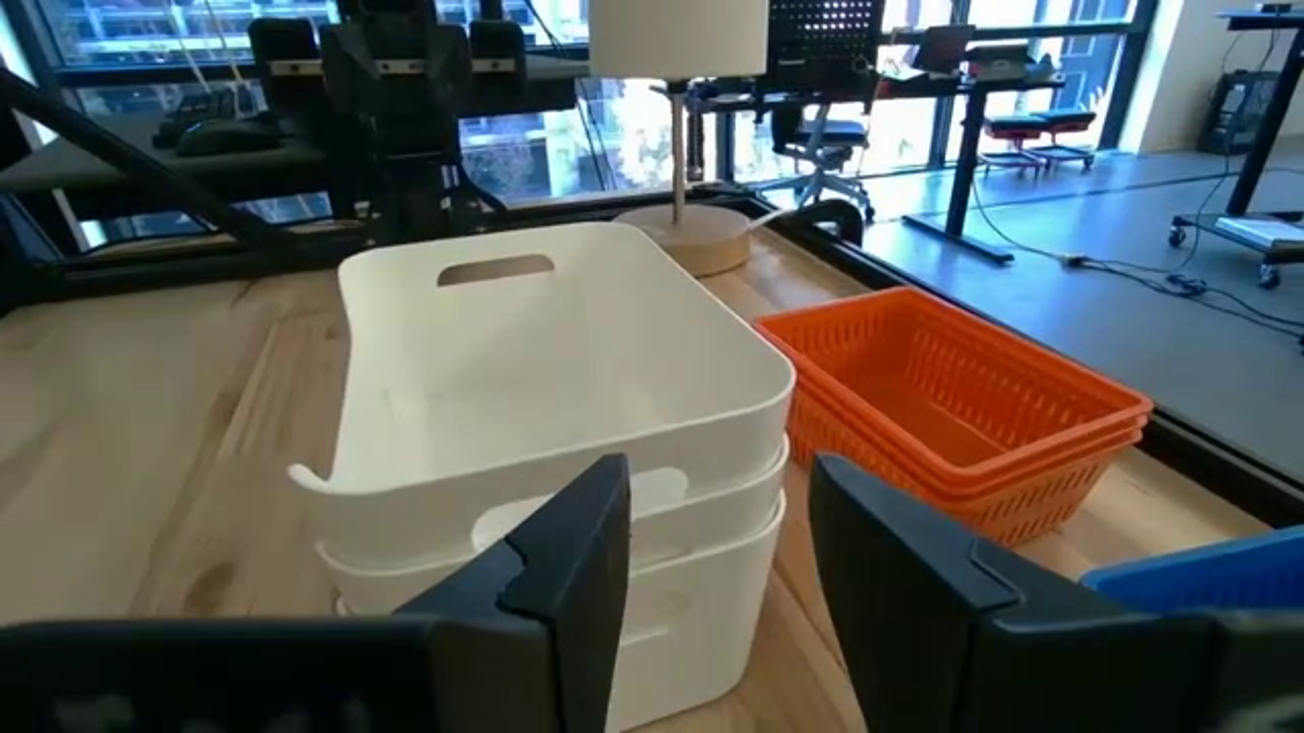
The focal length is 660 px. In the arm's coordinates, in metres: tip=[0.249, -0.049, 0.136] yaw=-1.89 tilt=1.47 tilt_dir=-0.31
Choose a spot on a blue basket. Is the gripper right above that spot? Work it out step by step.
Blue basket: pixel (1243, 573)
Spot straight below the gripper: below the image
Error right in the image: about 0.170 m
Error up in the image: about 0.067 m
Image right, in the arm's axes = (cos(yaw), sin(yaw)) = (cos(-1.89), sin(-1.89)) = (-0.314, -0.949)
Image up, in the arm's axes = (-sin(yaw), cos(yaw)) = (0.949, -0.314)
Move = error right * image right + error up * image up = 0.170 * (-0.314, -0.949) + 0.067 * (0.949, -0.314) = (0.010, -0.182) m
Target = tip + move = (0.249, -0.049) + (0.010, -0.182) = (0.259, -0.231) m
Length of the move = sqrt(0.010^2 + (-0.182)^2) = 0.182 m
Lined up (within 0.02 m)? 0.182 >= 0.02, so no
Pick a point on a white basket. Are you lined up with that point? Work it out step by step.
White basket: pixel (555, 355)
Spot straight below the gripper: below the image
Error right in the image: about -0.073 m
Error up in the image: about 0.239 m
Image right, in the arm's axes = (cos(yaw), sin(yaw)) = (cos(-1.89), sin(-1.89)) = (-0.314, -0.949)
Image up, in the arm's axes = (-sin(yaw), cos(yaw)) = (0.949, -0.314)
Move = error right * image right + error up * image up = -0.073 * (-0.314, -0.949) + 0.239 * (0.949, -0.314) = (0.250, -0.006) m
Target = tip + move = (0.249, -0.049) + (0.250, -0.006) = (0.499, -0.055) m
Length of the move = sqrt(0.250^2 + (-0.006)^2) = 0.250 m
Lined up (within 0.02 m)? 0.250 >= 0.02, so no
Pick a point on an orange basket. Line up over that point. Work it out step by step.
Orange basket: pixel (985, 408)
Spot straight below the gripper: below the image
Error right in the image: about 0.160 m
Error up in the image: about 0.220 m
Image right, in the arm's axes = (cos(yaw), sin(yaw)) = (cos(-1.89), sin(-1.89)) = (-0.314, -0.949)
Image up, in the arm's axes = (-sin(yaw), cos(yaw)) = (0.949, -0.314)
Move = error right * image right + error up * image up = 0.160 * (-0.314, -0.949) + 0.220 * (0.949, -0.314) = (0.159, -0.221) m
Target = tip + move = (0.249, -0.049) + (0.159, -0.221) = (0.408, -0.270) m
Length of the move = sqrt(0.159^2 + (-0.221)^2) = 0.272 m
Lined up before moving (within 0.02 m)? 0.272 >= 0.02, so no
